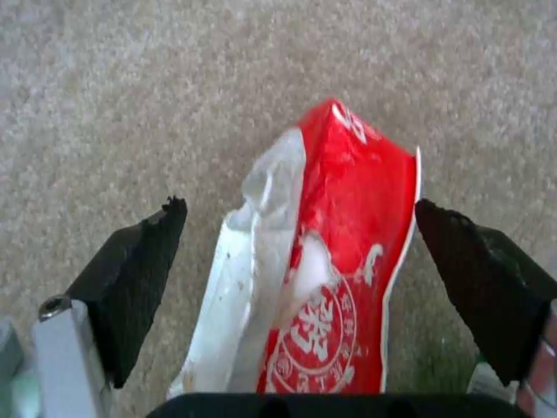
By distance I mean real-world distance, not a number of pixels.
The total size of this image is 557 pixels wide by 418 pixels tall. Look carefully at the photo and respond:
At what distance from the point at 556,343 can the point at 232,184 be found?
128 millimetres

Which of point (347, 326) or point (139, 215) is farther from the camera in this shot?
point (139, 215)

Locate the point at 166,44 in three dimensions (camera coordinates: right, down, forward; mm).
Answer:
(-70, -78, 176)

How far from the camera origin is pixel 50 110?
0.163 m

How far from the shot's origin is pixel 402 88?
16.7 cm

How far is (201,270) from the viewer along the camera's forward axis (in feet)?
0.455

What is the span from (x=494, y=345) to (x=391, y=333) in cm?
5.5

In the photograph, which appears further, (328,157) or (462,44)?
(462,44)

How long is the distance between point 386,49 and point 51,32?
21.1cm

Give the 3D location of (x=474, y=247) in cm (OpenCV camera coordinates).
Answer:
(6.2, 0.9, 8.9)

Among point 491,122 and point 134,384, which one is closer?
point 134,384

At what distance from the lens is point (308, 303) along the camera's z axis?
10.3cm

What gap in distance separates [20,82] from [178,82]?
9.5 cm

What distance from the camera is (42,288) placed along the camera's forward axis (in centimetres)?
13.6

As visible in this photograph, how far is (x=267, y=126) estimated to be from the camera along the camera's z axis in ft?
0.524

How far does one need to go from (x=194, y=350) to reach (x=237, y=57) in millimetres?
127

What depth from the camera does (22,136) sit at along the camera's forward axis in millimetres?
158

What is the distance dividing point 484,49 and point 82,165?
0.801ft

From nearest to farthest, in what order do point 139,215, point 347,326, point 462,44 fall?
point 347,326 < point 139,215 < point 462,44

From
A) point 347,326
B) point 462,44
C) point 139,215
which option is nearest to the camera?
point 347,326

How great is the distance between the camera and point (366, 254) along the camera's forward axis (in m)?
0.113

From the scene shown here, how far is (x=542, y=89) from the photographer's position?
0.549 ft

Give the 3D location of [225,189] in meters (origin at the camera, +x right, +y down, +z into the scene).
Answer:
(-0.028, -0.008, 0.150)
